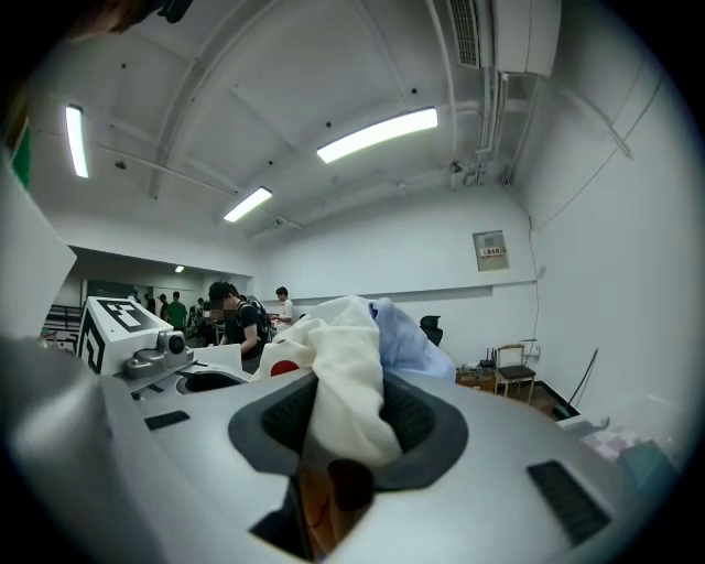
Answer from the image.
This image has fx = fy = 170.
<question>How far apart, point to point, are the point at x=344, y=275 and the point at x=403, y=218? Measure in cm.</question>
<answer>about 140.4 centimetres</answer>
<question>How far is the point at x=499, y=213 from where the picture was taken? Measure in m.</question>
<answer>about 1.823 metres</answer>
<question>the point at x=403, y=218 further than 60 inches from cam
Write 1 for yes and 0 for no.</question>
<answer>1</answer>
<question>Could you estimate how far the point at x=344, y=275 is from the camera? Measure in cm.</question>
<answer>about 295.6 centimetres</answer>
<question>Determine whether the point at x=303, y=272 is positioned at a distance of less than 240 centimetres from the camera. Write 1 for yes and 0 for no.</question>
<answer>0</answer>
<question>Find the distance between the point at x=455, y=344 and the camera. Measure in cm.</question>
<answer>about 211.1 centimetres</answer>
